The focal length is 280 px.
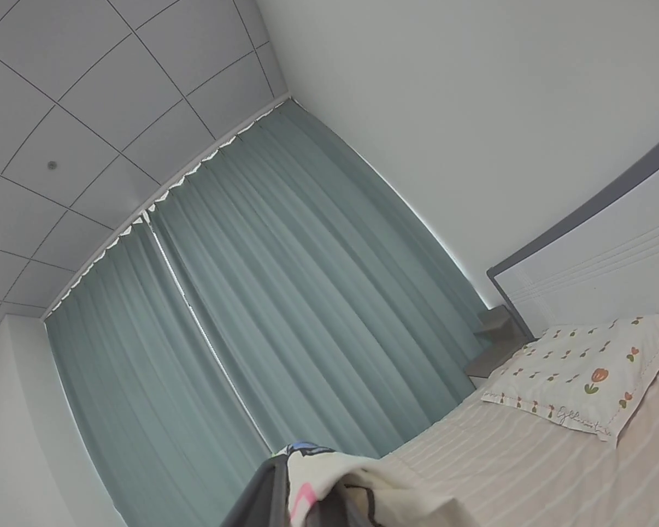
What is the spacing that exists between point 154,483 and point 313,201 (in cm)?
248.3

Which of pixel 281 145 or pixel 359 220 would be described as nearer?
pixel 359 220

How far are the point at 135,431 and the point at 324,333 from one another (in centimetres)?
171.7

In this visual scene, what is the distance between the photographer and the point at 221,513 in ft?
4.60

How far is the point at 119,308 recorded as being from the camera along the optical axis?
6.366 feet

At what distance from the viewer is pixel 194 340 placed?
1.79 meters

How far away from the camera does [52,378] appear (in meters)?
1.73

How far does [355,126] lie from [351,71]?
0.44m

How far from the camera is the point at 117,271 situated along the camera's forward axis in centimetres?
204.9

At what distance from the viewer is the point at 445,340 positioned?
5.542 feet

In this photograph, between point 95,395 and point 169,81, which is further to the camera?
point 95,395

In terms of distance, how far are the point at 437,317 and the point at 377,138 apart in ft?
3.71

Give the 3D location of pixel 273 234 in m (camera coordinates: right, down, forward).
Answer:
(-0.385, -0.207, 1.954)

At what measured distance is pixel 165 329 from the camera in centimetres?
183.9

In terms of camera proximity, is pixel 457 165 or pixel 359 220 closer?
pixel 457 165

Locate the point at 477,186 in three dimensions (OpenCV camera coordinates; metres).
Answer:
(0.629, -0.338, 1.156)

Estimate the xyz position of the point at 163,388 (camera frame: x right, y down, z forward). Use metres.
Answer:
(-1.218, 0.898, 1.711)

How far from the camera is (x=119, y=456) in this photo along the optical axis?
61.53 inches

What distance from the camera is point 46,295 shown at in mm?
1913

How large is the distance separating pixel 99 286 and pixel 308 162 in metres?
2.11

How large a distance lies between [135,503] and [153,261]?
2.07m
